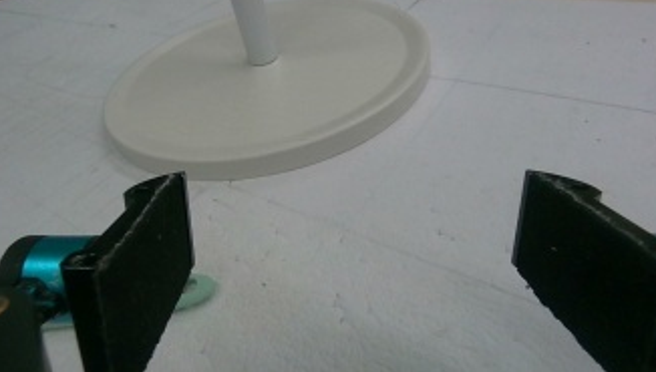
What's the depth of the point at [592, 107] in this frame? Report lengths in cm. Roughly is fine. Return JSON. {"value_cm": 22}
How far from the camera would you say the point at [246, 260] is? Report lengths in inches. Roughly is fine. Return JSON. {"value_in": 7}
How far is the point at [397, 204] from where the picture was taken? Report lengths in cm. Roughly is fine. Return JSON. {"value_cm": 19}
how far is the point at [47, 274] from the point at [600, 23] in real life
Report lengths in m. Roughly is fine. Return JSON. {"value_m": 0.32}
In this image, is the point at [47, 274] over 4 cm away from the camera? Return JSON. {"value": true}
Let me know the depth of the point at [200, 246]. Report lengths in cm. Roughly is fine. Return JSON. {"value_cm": 18}
